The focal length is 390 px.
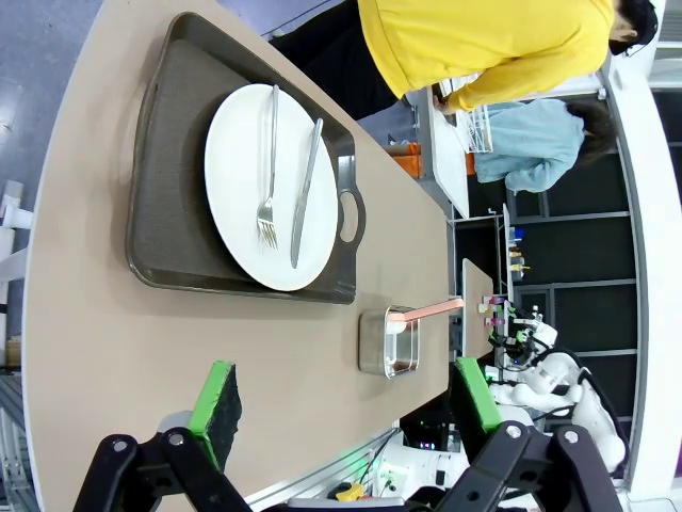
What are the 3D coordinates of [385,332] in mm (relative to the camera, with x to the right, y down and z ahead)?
(76, 116, 632)

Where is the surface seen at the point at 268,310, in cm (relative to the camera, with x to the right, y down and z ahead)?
(-8.7, 5.9, 46.1)

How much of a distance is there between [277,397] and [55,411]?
0.282 metres

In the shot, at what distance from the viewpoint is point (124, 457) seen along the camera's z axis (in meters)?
0.084

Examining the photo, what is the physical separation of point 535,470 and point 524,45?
101.6 cm

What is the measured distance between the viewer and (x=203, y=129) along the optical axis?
0.378 metres

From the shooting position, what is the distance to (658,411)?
9.319 feet

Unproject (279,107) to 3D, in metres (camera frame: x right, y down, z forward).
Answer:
(-0.077, -0.200, 0.470)

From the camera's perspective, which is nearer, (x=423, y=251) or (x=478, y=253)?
(x=423, y=251)

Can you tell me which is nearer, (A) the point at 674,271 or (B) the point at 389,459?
(B) the point at 389,459

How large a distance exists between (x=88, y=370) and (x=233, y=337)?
17.4cm

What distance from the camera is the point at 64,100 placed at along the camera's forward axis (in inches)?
9.45

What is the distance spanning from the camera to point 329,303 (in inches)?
23.25

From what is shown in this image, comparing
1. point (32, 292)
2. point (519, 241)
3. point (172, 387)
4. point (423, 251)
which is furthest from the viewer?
point (519, 241)

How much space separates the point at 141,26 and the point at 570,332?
15.791ft

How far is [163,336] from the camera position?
1.072 feet

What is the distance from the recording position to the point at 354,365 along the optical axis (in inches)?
25.40

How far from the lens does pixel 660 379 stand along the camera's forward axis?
2890mm

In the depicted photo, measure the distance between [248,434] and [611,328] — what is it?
179.63 inches

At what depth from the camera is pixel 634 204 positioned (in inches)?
132.22

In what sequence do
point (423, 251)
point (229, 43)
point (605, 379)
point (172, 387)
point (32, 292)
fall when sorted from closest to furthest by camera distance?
point (32, 292) < point (172, 387) < point (229, 43) < point (423, 251) < point (605, 379)

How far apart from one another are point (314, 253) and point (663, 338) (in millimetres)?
4225

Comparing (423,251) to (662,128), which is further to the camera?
(662,128)
